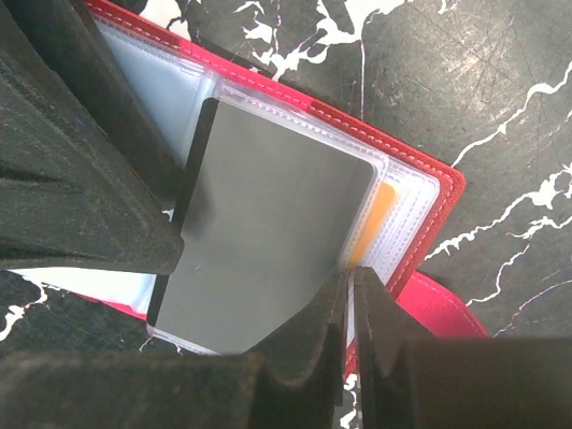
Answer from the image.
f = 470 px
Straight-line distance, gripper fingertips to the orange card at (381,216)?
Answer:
Roughly 0.021 meters.
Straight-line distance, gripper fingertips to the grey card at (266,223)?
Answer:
Roughly 0.032 meters.
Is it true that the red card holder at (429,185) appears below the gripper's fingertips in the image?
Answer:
No.
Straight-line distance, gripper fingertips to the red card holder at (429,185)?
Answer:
Roughly 0.038 meters.
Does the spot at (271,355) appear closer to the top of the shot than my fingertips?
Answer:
No.
